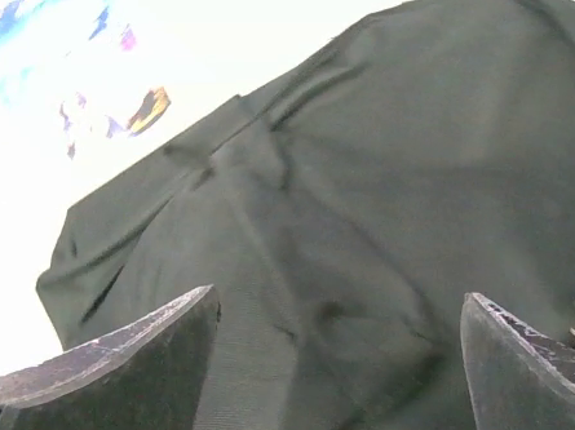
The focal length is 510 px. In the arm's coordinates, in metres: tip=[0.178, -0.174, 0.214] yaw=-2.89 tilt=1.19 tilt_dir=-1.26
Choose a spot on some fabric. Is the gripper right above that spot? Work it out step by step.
Fabric: pixel (447, 155)
Spot straight below the gripper: (392, 352)
Error right in the image ≈ 0.037 m
Error up in the image ≈ 0.126 m
Image right, in the arm's axes = (cos(yaw), sin(yaw)) = (cos(-2.89), sin(-2.89)) = (-0.969, -0.249)
Image up, in the arm's axes = (-sin(yaw), cos(yaw)) = (0.249, -0.969)
Move = error right × image right + error up × image up = 0.037 × (-0.969, -0.249) + 0.126 × (0.249, -0.969) = (-0.004, -0.131) m
New position = tip + move = (0.178, -0.174) + (-0.004, -0.131) = (0.174, -0.305) m
Distance to move = √((-0.004)² + (-0.131)²) = 0.131 m
Lined up (within 0.02 m)? 0.131 ≥ 0.02, so no
